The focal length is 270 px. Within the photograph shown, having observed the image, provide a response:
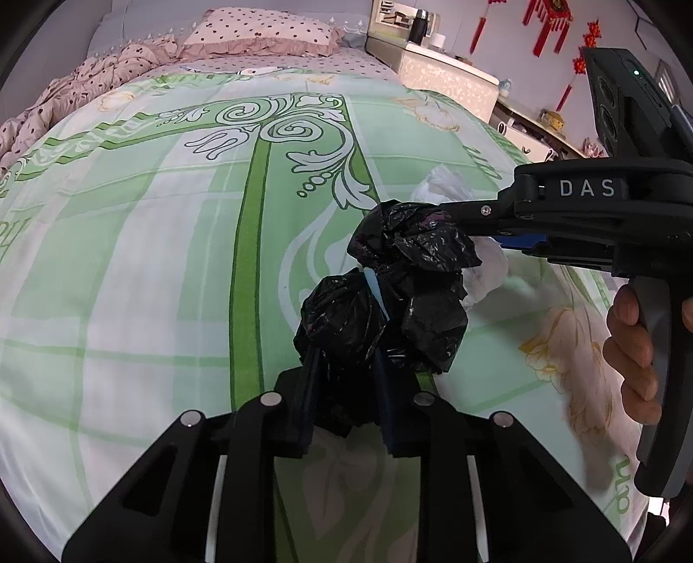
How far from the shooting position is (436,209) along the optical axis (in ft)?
0.387

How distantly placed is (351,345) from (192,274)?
0.329 feet

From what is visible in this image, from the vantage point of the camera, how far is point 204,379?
106 millimetres

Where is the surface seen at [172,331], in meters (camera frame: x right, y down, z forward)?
(-0.090, 0.026, 0.113)

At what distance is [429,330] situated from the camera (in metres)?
0.104

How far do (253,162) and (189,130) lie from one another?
12.5 centimetres

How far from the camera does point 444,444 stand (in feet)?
0.188

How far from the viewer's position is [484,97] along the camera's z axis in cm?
79.9

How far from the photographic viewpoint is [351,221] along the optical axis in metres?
0.174

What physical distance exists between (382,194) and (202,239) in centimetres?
13.2

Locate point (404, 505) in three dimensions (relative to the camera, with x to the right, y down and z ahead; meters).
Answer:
(0.026, 0.104, 0.089)

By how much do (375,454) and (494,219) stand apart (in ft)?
0.402

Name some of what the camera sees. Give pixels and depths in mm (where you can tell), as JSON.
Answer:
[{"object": "pink dotted pillow", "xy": [259, 37]}, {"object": "green floral bedspread", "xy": [129, 269], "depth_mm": 124}, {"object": "crinkled black bag", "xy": [346, 320], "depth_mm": 104}]

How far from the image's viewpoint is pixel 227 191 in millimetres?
177

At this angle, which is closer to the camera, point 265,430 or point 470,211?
point 265,430

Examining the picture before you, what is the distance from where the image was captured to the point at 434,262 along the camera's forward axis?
4.20 inches

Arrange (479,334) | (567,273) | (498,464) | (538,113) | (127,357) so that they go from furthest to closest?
1. (538,113)
2. (567,273)
3. (479,334)
4. (127,357)
5. (498,464)

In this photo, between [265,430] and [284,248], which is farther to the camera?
[284,248]
